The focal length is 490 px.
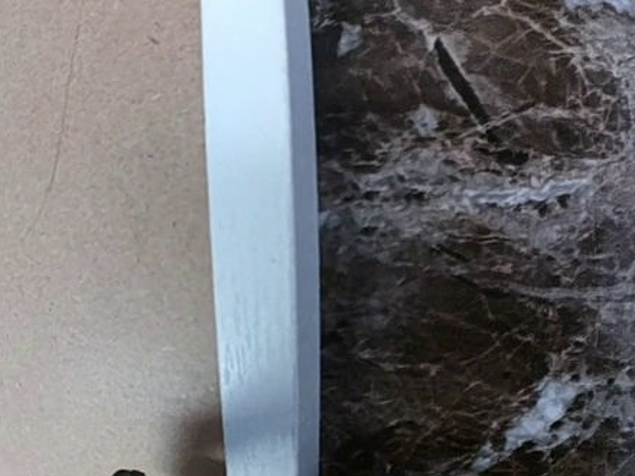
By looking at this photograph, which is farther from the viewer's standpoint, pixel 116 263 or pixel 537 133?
pixel 116 263

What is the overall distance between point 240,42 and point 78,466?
0.388 ft

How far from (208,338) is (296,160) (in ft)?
0.14

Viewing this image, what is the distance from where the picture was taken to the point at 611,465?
3.25 inches

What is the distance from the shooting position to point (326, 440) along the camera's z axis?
0.10 m

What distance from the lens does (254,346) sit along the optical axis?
8.8cm

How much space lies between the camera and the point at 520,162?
8.1cm

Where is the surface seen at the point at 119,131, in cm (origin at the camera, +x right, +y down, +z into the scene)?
(-4.0, -2.2, 9.3)

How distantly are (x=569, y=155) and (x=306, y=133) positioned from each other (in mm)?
46

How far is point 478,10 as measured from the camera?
79 mm

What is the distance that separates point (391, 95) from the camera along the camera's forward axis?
0.09 meters

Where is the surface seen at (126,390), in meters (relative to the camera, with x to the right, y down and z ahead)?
(-0.045, 0.037, 0.108)

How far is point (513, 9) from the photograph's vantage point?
0.08 m

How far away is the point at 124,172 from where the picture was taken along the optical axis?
96 millimetres

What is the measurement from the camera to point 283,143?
0.250 ft

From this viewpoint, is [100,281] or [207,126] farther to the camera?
[100,281]

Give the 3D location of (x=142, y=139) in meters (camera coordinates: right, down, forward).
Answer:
(-0.034, -0.020, 0.092)

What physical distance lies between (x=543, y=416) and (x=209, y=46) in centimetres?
9.1

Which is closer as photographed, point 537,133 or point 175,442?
point 537,133

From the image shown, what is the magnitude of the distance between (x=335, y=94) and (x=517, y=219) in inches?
1.56
